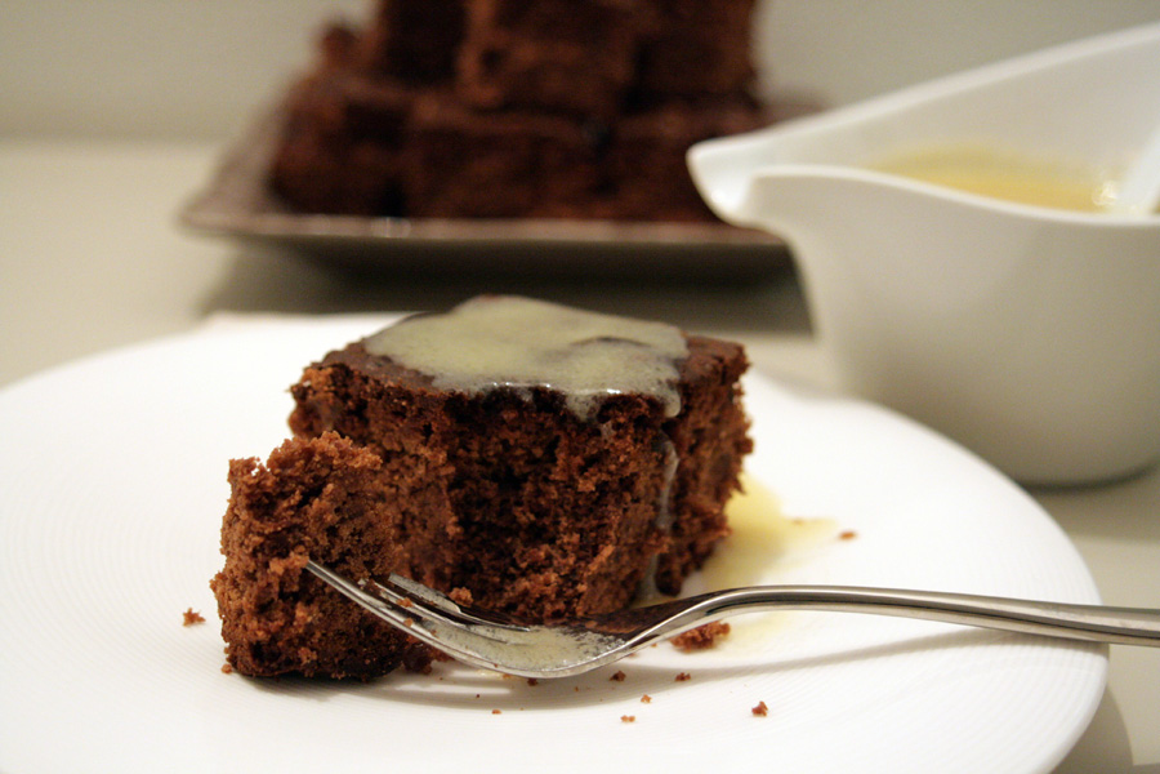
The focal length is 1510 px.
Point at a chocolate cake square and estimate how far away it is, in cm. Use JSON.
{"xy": [480, 479], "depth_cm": 22.2}
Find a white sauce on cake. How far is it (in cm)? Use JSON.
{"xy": [539, 352], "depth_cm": 22.3}
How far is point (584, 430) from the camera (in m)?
0.213
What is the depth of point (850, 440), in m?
0.259
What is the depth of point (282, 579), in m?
0.198
